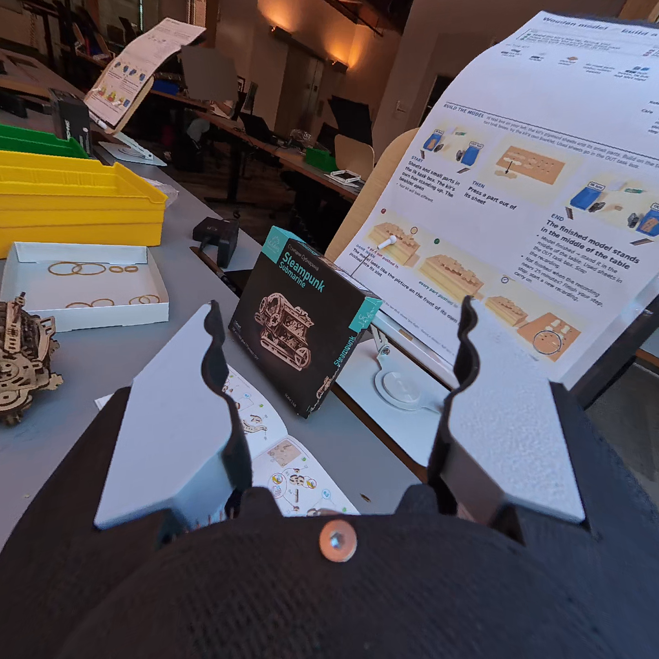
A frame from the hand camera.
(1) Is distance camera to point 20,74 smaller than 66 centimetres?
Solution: nope
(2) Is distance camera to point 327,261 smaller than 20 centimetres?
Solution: nope
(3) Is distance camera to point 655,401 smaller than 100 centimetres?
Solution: nope
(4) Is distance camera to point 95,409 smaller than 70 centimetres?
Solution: yep
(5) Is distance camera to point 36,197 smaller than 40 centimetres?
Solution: nope
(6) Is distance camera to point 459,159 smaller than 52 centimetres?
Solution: yep
